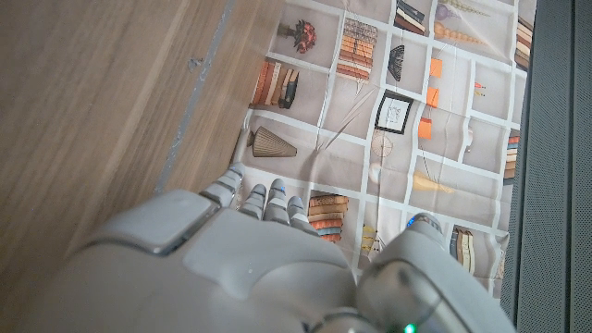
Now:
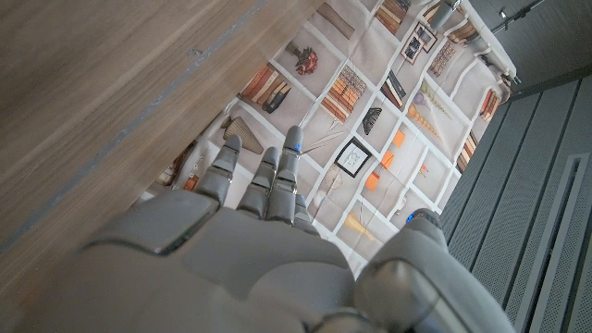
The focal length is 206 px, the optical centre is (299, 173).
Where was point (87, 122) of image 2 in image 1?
[113, 195]
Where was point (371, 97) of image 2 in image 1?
[387, 38]
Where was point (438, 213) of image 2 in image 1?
[517, 128]
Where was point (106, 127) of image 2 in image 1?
[137, 192]
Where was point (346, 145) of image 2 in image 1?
[381, 103]
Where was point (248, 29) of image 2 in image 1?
[238, 17]
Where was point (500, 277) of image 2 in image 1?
out of view
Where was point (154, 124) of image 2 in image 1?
[185, 168]
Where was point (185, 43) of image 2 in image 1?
[181, 52]
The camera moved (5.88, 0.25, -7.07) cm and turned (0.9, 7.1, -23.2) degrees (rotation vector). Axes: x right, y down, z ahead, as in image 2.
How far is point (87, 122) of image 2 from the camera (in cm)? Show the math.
Match in image 1: (113, 195)
Lens distortion: small
Without the rotation = (113, 195) rotated by (-0.9, -7.1, 23.2) degrees = (68, 111)
Disparity in x = 68 − 87 = -19 px
Pixels from centre = 68 − 299 = -231 px
Depth = (focal length × move right − pixels from centre × move ahead) / disparity = (206 × 5.88 − (-231) × (-7.07)) / (-19) = (1211.28 − 1633.17) / (-19) = -421.89 / (-19) = 22.2 cm
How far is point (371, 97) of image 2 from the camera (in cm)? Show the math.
Match in image 1: (387, 38)
Lens distortion: small, but non-square pixels can throw off triangulation
Estimated depth ≈ 74.7 cm
